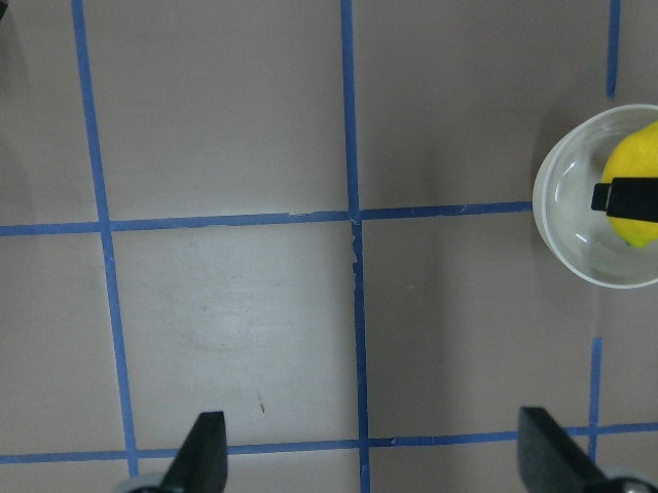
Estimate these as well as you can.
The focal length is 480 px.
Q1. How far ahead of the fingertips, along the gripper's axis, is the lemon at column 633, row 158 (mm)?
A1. 250 mm

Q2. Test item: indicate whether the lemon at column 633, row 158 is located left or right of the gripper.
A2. right

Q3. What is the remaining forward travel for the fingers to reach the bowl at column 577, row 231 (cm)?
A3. 30.0 cm

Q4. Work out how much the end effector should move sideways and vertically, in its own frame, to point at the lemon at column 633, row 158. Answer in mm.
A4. right: 236 mm / up: 105 mm

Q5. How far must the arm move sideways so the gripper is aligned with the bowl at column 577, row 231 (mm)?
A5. right: 218 mm

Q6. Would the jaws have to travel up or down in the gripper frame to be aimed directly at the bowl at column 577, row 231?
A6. up

